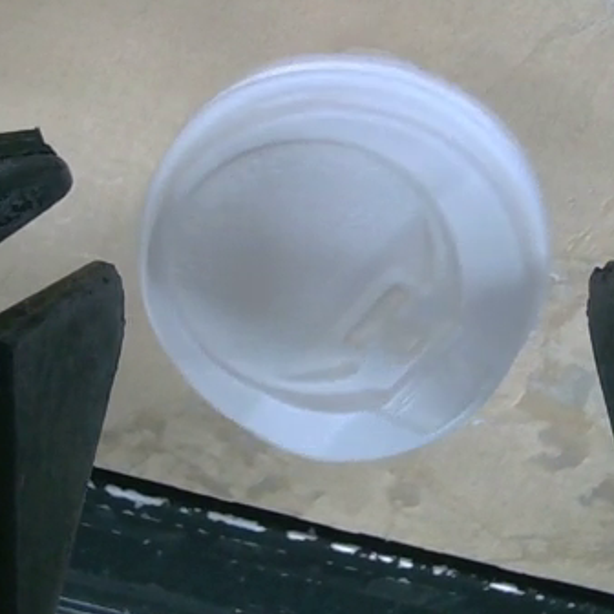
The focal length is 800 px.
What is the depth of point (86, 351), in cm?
12.9
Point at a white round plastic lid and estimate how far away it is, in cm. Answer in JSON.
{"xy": [346, 240], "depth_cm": 14.0}
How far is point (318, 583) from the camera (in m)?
0.331
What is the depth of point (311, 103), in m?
0.134
